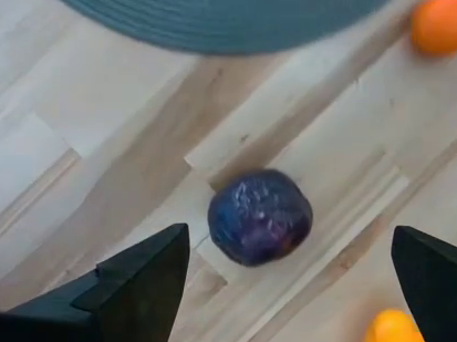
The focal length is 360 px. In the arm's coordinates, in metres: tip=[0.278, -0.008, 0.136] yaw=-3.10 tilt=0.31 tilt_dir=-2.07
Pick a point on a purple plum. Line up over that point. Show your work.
Purple plum: at (260, 217)
Going straight down, the gripper lands at: (255, 198)
Offset right in the image ≈ 0.003 m
Offset up in the image ≈ -0.010 m
Image right, in the arm's axes = (cos(yaw), sin(yaw)) = (cos(-3.10), sin(-3.10)) = (-0.999, -0.042)
Image up, in the arm's axes = (-sin(yaw), cos(yaw)) = (0.042, -0.999)
Move = offset right * image right + offset up * image up = 0.003 * (-0.999, -0.042) + (-0.010) * (0.042, -0.999) = (-0.003, 0.010) m
Target = tip + move = (0.278, -0.008) + (-0.003, 0.010) = (0.275, 0.002) m
Length of the move = sqrt((-0.003)^2 + 0.010^2) = 0.010 m
Lined up to begin with (within 0.02 m)? 0.010 < 0.02, so yes
